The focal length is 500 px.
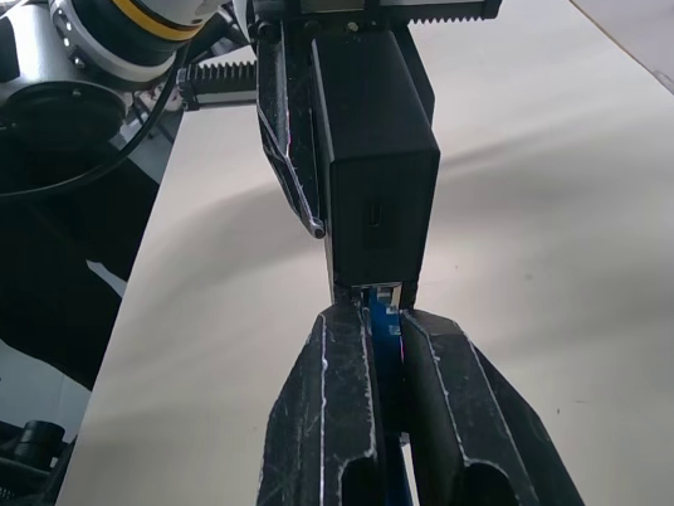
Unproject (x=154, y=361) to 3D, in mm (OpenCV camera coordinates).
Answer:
(-107, 64, 290)

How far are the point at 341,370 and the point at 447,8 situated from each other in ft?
0.37

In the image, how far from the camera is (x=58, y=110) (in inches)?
10.30

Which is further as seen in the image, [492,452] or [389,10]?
[389,10]

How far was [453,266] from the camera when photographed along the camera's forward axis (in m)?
0.26

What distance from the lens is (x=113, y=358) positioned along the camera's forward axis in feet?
1.00

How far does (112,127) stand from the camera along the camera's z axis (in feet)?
0.95

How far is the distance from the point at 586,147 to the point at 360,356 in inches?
10.47

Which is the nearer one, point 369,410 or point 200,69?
point 369,410

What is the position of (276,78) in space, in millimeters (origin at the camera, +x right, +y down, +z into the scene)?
(-15, -43, 124)

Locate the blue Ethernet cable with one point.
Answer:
(382, 331)

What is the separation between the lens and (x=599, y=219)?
0.25 m

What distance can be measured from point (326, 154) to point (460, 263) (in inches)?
7.04

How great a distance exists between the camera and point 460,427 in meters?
0.06

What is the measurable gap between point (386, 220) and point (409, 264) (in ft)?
0.04

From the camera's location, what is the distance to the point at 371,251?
0.316ft

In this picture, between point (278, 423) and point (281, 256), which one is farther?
point (281, 256)

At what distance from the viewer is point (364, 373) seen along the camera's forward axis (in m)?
0.07
